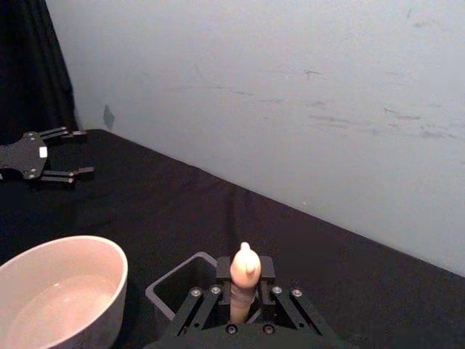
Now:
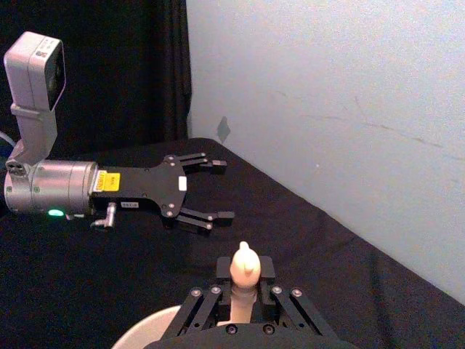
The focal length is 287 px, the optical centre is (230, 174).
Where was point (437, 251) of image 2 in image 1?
[270, 174]
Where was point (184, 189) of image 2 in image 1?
[45, 156]
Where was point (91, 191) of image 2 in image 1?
out of view
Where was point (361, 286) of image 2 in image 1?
[219, 212]
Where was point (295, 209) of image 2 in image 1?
[174, 170]
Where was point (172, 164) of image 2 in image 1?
[32, 139]
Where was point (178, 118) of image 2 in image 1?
[63, 115]
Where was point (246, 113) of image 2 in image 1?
[123, 98]
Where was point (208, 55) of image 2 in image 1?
[79, 48]
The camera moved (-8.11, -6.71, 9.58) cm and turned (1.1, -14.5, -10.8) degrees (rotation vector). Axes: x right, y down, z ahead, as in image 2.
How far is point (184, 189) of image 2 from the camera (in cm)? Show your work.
Match in image 1: (45, 156)
Lens distortion: small
With the camera's turn undone = (45, 156) rotated by (-1.1, 14.5, 10.8) degrees = (140, 139)
Shift in y = 139 - 189 = -50 px
Pixels from centre = 139 - 174 = -35 px
Depth = (focal length · move down - pixels from centre · move ahead) / shift = (287 · (-6.71) - (-35) · 9.58) / (-50) = (-1925.77 - (-335.3)) / (-50) = -1590.47 / (-50) = 31.8 cm
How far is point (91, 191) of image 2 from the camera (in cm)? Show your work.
Match in image 1: out of view, so can't triangulate
Depth ≈ 28.8 cm
